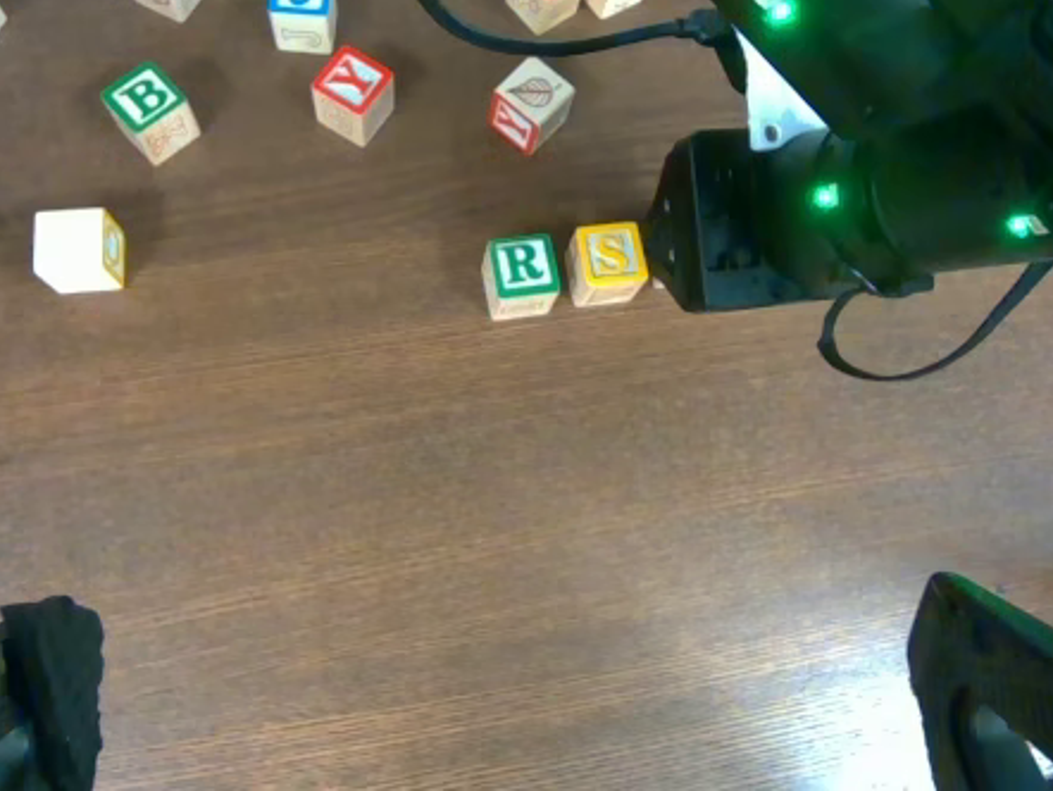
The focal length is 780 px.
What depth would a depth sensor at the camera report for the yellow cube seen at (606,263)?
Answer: approximately 36.3 cm
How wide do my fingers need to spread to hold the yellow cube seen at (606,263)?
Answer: approximately 3.6 cm
